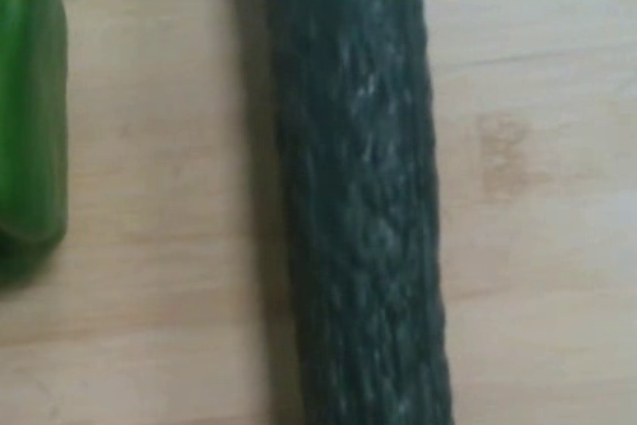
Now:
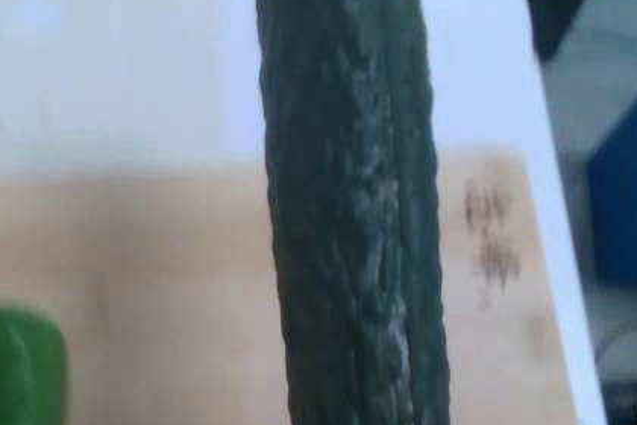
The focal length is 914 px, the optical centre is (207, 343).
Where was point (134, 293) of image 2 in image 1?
out of view
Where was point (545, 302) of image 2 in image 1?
out of view
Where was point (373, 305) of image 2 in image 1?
moved
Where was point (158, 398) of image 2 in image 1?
[194, 57]
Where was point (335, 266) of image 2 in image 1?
moved
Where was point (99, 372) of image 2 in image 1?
[109, 25]
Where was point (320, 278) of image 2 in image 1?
moved
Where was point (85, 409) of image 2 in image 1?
[93, 76]
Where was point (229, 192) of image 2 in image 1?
out of view
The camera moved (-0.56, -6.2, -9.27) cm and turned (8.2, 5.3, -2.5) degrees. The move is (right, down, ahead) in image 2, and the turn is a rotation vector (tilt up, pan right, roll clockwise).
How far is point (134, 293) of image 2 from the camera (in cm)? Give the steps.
Match in image 1: out of view, so can't triangulate
Estimated depth ≈ 36.0 cm
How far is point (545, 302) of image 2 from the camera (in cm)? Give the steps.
Match in image 1: out of view, so can't triangulate
Estimated depth ≈ 37.4 cm
